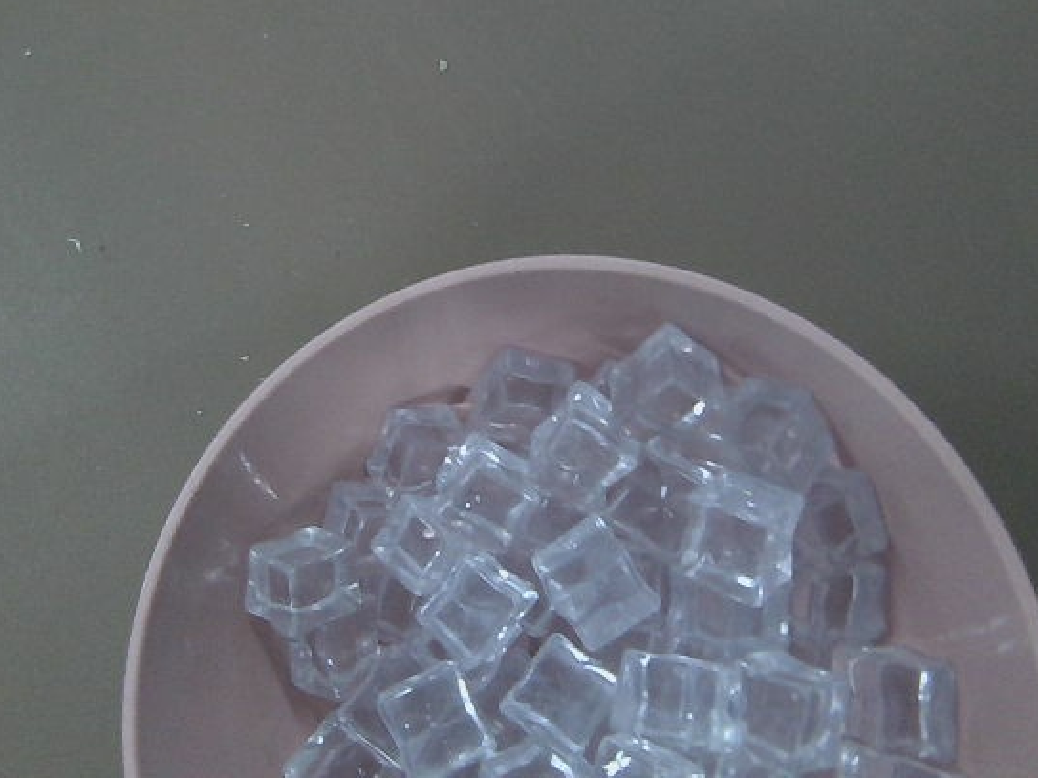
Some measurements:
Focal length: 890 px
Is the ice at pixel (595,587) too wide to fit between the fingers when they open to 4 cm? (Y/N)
N
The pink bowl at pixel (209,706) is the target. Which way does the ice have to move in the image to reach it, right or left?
left
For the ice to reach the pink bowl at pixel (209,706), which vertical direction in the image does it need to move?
down
